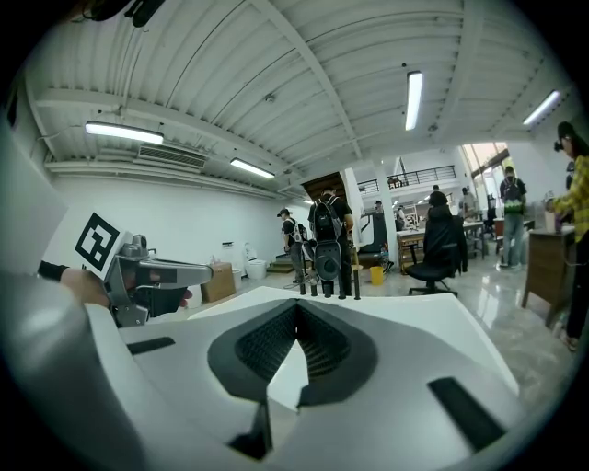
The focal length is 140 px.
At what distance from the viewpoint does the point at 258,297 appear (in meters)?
1.11

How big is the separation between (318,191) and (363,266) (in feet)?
8.87

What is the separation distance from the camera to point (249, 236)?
3.96m

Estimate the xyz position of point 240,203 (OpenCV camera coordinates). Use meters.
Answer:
(-1.608, -0.813, 3.841)

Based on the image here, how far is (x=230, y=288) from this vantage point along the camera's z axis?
247.6 centimetres

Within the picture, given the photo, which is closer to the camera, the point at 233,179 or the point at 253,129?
the point at 253,129

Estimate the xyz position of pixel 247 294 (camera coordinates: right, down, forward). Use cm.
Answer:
(-42.1, 54.6, 110.1)

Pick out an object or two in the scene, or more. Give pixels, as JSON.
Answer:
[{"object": "tub", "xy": [424, 323]}]

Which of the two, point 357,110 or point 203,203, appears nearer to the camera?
point 357,110

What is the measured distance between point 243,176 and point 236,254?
213.1 centimetres

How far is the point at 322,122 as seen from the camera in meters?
1.97

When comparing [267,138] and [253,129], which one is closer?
[253,129]

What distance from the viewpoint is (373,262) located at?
9.318ft

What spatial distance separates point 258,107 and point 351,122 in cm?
157.6

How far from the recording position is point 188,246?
255.7 centimetres

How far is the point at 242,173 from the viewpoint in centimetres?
334.6

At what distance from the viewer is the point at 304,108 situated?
1.64 meters

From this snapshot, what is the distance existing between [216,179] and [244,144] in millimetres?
1201
